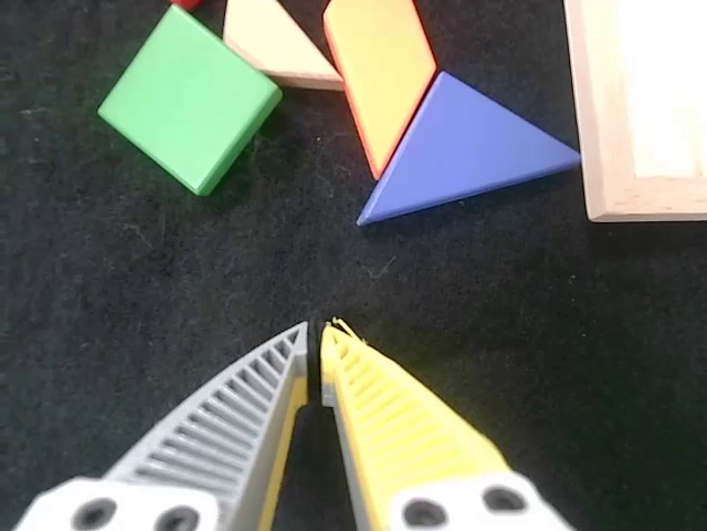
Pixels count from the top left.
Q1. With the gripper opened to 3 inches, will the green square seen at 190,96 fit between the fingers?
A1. yes

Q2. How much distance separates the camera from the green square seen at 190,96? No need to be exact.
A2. roughly 0.13 meters

